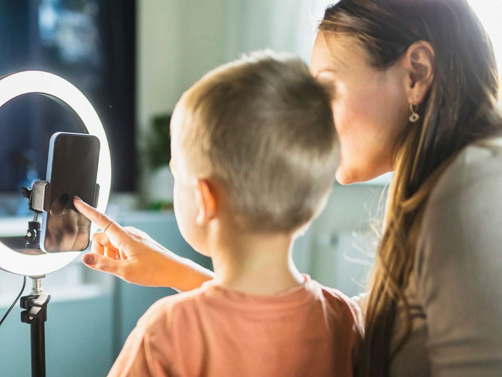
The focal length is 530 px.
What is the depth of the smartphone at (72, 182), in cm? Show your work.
Opposite edges: (77, 133), (67, 252)
True size parallel to the image plane ≈ 16.6 cm
Size in the image = √((77 − 67)² + (252 − 133)²) = 119 px
Depth = focal length × true size / size in the image = 530 × 16.6 / 119 = 73.9 cm
